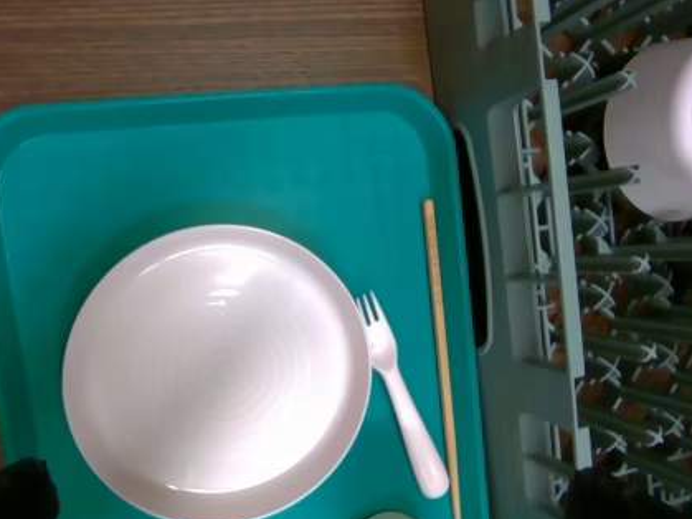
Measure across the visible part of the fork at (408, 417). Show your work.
Real size ~ 15.5 cm
Edges: (362, 296), (439, 496)
Apparent size = sqrt((439 - 362)**2 + (496 - 296)**2) = 214 px
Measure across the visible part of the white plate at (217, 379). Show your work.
Real size ~ 18.6 cm
Edges: (63, 376), (370, 376)
Apparent size = 370 - 63 = 307 px
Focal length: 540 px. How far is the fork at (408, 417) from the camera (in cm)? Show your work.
Distance from the camera = focal length * real size / apparent size = 540 * 15.5 / 214 = 39.1 cm
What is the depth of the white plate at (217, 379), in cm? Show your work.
Distance from the camera = focal length * real size / apparent size = 540 * 18.6 / 307 = 32.7 cm
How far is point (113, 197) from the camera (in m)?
0.325
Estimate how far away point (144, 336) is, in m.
0.330
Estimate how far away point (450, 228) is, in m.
0.366
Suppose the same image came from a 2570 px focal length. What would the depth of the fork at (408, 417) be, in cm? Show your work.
Distance from the camera = focal length * real size / apparent size = 2570 * 15.5 / 214 = 186.1 cm
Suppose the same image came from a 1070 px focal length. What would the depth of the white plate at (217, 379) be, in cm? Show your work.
Distance from the camera = focal length * real size / apparent size = 1070 * 18.6 / 307 = 64.8 cm
